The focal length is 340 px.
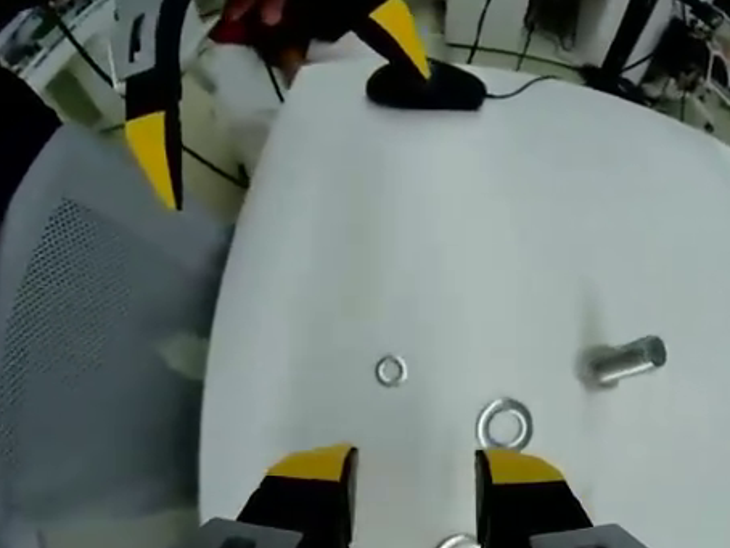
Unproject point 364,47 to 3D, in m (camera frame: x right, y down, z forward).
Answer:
(-0.018, -0.613, 0.776)

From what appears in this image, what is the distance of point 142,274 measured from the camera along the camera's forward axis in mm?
195

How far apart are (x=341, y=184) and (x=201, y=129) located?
92.4cm

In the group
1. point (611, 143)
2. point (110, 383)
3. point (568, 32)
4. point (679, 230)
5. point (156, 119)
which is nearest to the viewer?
point (156, 119)

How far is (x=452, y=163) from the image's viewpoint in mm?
254

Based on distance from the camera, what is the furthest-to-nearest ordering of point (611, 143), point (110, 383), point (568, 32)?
point (568, 32) → point (611, 143) → point (110, 383)

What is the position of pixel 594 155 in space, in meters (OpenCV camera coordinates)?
(0.205, -0.116, 0.249)

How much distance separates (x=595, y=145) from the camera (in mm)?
254

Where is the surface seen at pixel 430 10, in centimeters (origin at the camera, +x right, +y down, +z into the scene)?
(36.3, -174.8, 172.2)

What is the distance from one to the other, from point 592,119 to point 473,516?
1.202ft

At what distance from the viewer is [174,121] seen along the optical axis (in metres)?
0.128

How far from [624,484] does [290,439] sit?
0.223 meters

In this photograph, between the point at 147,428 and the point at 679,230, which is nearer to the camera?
the point at 147,428

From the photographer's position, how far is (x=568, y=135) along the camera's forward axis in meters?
0.260

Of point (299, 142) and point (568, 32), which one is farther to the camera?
point (568, 32)

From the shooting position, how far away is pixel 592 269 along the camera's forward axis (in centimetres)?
20.7

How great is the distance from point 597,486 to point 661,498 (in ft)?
0.222

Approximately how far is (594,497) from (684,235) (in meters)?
0.243

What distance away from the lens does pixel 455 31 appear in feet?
4.694

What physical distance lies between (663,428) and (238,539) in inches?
10.26

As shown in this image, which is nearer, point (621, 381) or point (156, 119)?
point (156, 119)

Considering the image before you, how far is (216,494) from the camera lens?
0.175m

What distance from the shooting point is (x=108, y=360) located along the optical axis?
0.559 ft
